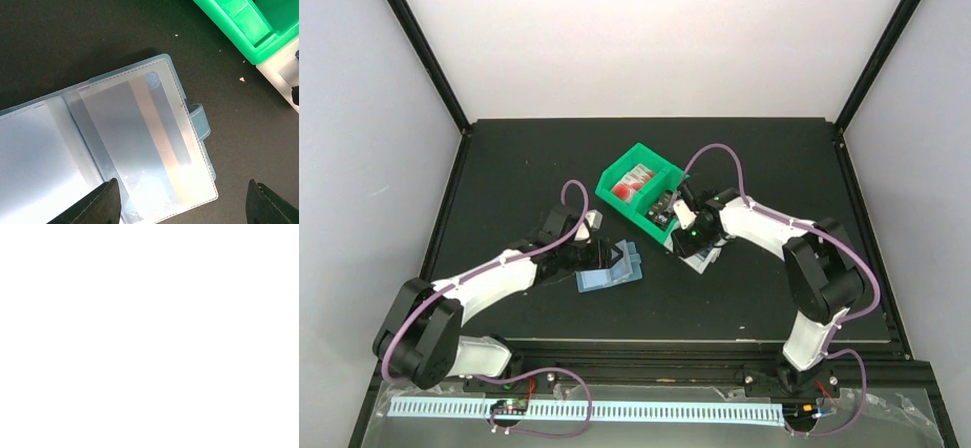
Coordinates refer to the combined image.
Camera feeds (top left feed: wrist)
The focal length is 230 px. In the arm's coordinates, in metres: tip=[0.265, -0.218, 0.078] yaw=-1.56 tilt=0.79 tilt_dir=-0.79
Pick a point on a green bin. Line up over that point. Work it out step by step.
Green bin: pixel (229, 1)
Where the gripper would land: (134, 175)
Gap right in the image ~ 0.054 m
Gap up in the image ~ 0.114 m
Image right, in the arm's axes = (cos(yaw), sin(yaw)) = (cos(-1.56), sin(-1.56)) = (0.011, -1.000)
Image up, in the arm's axes = (-sin(yaw), cos(yaw)) = (1.000, 0.011)
Move = gap right * image right + gap up * image up = 0.054 * (0.011, -1.000) + 0.114 * (1.000, 0.011) = (0.115, -0.053) m
Target = tip + move = (0.265, -0.218) + (0.115, -0.053) = (0.380, -0.271) m
Distance to move = sqrt(0.115**2 + (-0.053)**2) = 0.127 m
Lined up before the move (within 0.02 m)? 0.127 >= 0.02, so no
